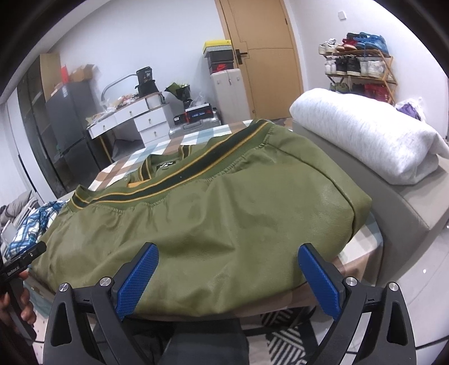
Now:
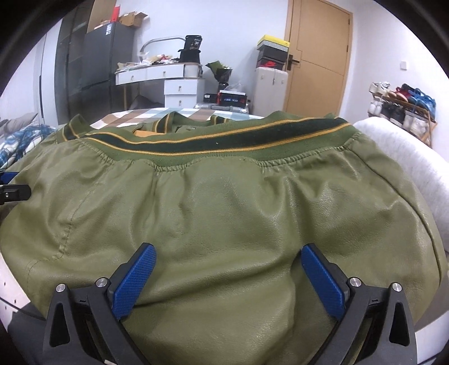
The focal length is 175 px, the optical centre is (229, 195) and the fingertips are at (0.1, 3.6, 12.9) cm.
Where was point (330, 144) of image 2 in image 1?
[253, 146]
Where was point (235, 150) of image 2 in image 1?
[192, 177]
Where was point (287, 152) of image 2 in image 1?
[224, 165]
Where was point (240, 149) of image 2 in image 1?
[194, 175]
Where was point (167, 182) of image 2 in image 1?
[157, 210]
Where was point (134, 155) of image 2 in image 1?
[134, 202]
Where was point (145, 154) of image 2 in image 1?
[140, 199]
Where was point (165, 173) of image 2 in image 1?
[155, 206]
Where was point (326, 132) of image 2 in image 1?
[247, 138]
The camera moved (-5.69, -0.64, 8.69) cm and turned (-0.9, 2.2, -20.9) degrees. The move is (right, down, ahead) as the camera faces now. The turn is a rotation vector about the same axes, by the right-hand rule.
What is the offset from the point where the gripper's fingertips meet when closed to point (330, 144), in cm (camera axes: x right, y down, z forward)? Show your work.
In image 1: (253, 146)
Lens distortion: too large to triangulate
Estimated depth: about 15.2 cm
Right of the camera: about 10.4 cm
Down from the camera: about -5.2 cm
Offset = (right, down, depth) - fingertips = (10.4, -5.2, 15.2) - (0.1, 3.6, 12.9) = (10.3, -8.8, 2.3) cm
Is that point where the fingertips would close? no
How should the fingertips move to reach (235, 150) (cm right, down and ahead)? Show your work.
In image 1: (192, 177)
Lens distortion: small
Corrected for the turn = (192, 177) rotated by (0.9, -2.2, 20.9) degrees = (194, 161)
Shift in x = 194 - 235 = -41 px
Pixels from centre = 194 - 229 = -35 px
Depth = (focal length * move right - pixels from centre * move ahead) / shift = (175 * (-5.69) - (-35) * 8.69) / (-41) = (-995.75 - (-304.15)) / (-41) = -691.6 / (-41) = 16.9 cm
Right of the camera: about 0.6 cm
Down from the camera: about -4.5 cm
Offset = (right, down, depth) - fingertips = (0.6, -4.5, 16.9) - (0.1, 3.6, 12.9) = (0.5, -8.1, 4.0) cm
Is that point where the fingertips would close? no
